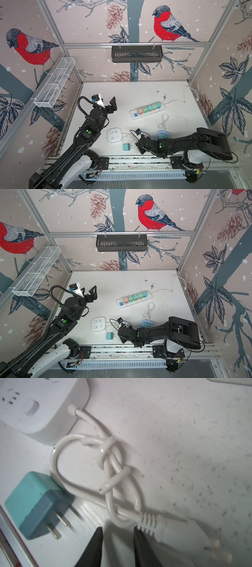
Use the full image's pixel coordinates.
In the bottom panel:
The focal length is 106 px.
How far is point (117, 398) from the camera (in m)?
0.13
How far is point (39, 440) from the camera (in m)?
0.12
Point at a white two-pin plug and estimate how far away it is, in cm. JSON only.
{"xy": [160, 525], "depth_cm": 7.7}
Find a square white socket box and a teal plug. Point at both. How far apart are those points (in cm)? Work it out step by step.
Square white socket box: at (36, 406), depth ≈ 10.9 cm
Teal plug: at (32, 502), depth ≈ 9.2 cm
Gap in the image plane ≈ 8.9 cm
Depth gap = 10.9 − 9.2 = 1.7 cm
Straight-line distance = √(gap in the image plane² + depth gap²) = √(8.9² + 1.7²) = 9.1 cm
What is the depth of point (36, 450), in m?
0.14
